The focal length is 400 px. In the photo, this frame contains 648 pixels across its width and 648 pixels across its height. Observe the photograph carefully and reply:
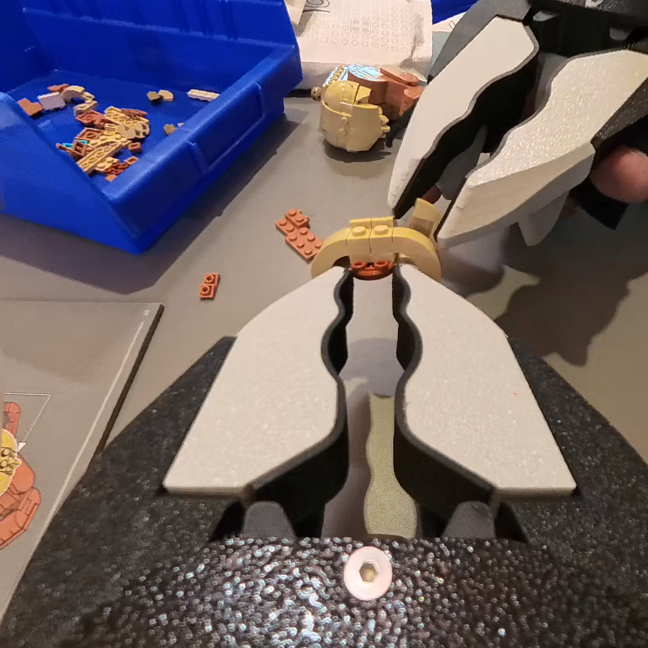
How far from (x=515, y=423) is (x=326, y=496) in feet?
0.126

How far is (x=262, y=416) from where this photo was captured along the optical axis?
0.077 meters

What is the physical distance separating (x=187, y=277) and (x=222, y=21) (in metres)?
0.219

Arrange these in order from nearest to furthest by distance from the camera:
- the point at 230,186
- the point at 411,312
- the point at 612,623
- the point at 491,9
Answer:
1. the point at 612,623
2. the point at 411,312
3. the point at 491,9
4. the point at 230,186

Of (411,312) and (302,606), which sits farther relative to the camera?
(411,312)

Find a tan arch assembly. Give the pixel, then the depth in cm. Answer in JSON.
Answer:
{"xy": [375, 241], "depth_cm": 13.3}

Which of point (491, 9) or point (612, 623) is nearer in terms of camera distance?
point (612, 623)

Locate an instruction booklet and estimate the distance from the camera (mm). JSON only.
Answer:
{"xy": [71, 358], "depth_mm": 217}

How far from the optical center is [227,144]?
0.869 feet

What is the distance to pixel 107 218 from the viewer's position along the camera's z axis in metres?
0.222

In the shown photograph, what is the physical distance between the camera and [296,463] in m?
0.068

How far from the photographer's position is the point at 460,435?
69 mm

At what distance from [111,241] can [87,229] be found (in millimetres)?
14

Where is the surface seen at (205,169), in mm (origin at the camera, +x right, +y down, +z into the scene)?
(-71, -96, 251)

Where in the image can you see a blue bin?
(234, 159)

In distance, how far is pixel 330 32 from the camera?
34.1 centimetres

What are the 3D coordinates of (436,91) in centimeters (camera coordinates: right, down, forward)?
(4.5, -9.1, 14.5)

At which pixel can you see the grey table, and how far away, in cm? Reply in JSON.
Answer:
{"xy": [617, 394], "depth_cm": 16.9}

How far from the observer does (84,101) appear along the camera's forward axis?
37.8 cm

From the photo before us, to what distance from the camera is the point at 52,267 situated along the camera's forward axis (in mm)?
262

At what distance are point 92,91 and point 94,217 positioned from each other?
0.800 ft
